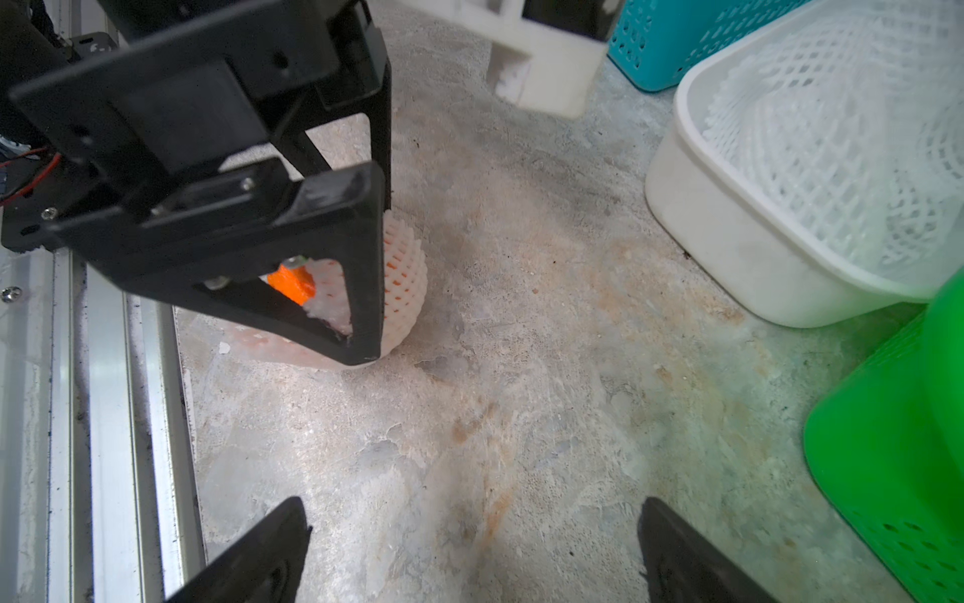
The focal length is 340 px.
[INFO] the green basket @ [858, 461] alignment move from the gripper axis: 17.3 centimetres to the right; 3.1 centimetres down
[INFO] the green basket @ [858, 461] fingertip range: 18.2 centimetres
